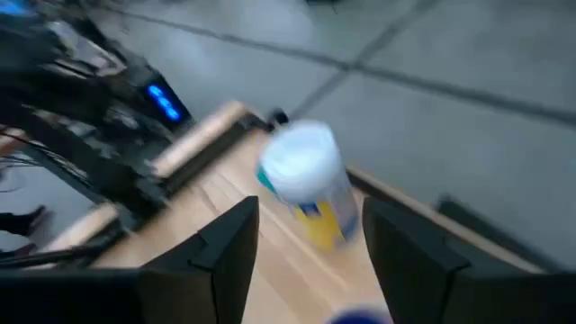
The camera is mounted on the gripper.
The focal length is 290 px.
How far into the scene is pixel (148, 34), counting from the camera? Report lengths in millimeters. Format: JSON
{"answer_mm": 4760}
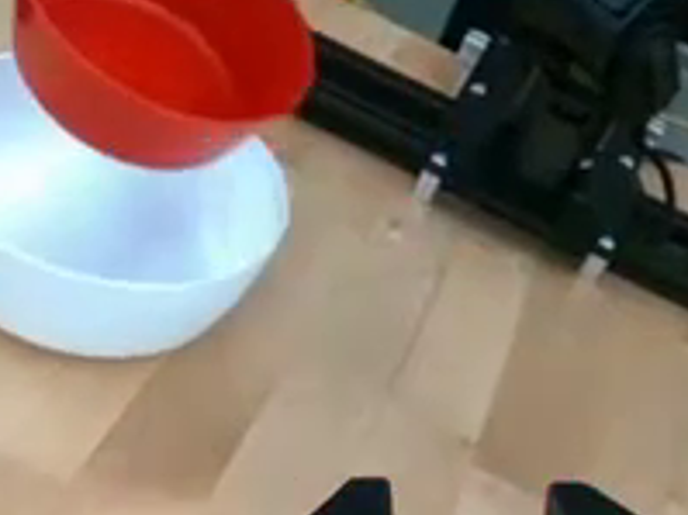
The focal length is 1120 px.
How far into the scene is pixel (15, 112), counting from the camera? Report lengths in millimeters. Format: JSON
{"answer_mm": 503}
